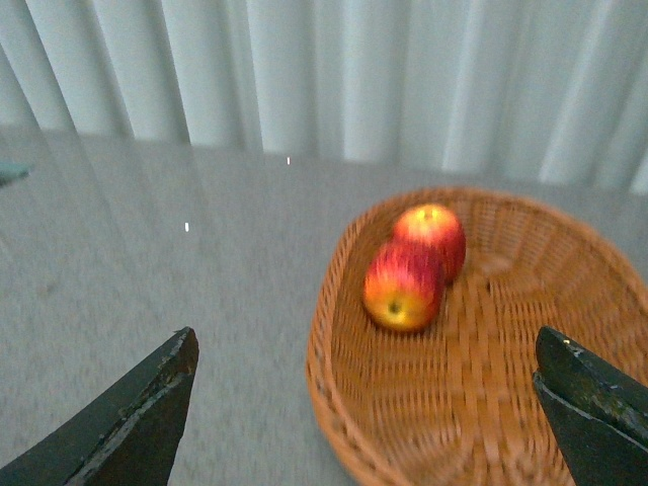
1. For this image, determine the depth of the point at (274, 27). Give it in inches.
23.2 inches
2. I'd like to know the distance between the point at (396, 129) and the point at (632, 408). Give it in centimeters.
61.4 centimeters
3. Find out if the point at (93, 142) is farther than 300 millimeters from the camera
Yes
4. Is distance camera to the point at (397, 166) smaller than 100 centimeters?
Yes
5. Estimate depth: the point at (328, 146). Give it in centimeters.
69.6 centimeters
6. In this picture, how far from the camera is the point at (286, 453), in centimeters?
27.0 centimeters
